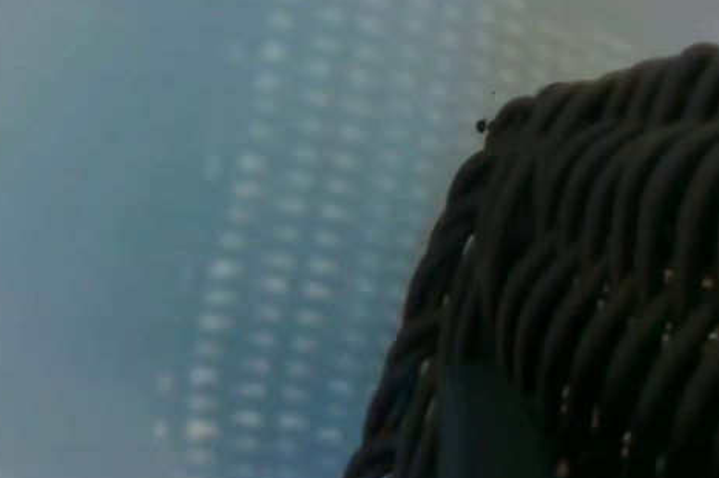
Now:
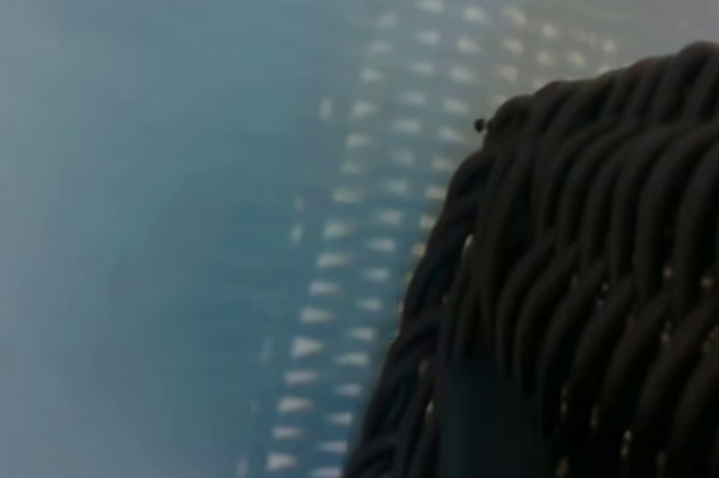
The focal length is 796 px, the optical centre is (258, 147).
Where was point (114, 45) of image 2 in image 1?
out of view
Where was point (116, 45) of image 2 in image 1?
out of view
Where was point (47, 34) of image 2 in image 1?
out of view
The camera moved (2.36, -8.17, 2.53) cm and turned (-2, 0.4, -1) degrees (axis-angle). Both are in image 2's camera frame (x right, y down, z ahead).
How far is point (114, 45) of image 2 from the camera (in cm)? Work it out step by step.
Same point in image 1: out of view, so can't triangulate
Depth ≈ 16.4 cm
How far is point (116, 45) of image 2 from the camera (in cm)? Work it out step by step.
Same point in image 1: out of view, so can't triangulate
Depth ≈ 16.4 cm
